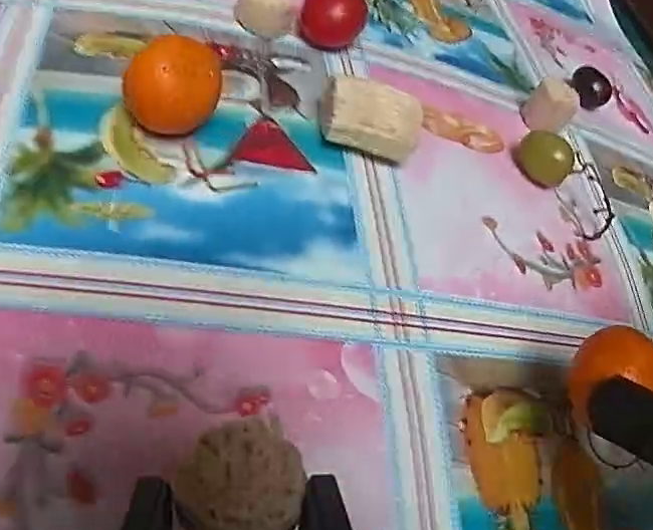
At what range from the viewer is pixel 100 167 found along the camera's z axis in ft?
0.628

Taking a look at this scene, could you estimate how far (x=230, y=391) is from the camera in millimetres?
166

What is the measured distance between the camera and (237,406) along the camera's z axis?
0.165 m

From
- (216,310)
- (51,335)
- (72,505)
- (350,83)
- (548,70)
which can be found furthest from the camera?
(548,70)

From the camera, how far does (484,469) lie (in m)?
0.186

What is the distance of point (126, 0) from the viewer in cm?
24.7

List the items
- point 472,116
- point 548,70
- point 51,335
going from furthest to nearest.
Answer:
1. point 548,70
2. point 472,116
3. point 51,335

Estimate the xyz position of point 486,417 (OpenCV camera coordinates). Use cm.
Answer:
(5.5, 4.9, 19.7)

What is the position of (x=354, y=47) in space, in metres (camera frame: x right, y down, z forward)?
(0.016, -0.105, 0.286)

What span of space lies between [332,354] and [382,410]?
0.075ft

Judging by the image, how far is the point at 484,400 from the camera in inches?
7.92

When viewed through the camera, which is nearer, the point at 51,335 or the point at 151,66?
the point at 51,335

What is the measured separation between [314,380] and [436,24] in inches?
9.71

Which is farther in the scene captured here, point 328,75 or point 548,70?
point 548,70

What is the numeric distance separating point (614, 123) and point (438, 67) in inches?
5.79

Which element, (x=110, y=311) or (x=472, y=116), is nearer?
(x=110, y=311)

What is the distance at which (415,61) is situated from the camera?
302 millimetres

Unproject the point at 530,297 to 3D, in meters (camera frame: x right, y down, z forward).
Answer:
(0.082, 0.011, 0.239)

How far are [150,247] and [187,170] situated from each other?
0.036 meters

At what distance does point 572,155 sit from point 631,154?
0.116m

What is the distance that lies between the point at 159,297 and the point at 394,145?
0.360ft

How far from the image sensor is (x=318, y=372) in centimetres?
18.1

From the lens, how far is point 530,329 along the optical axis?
22.9 cm
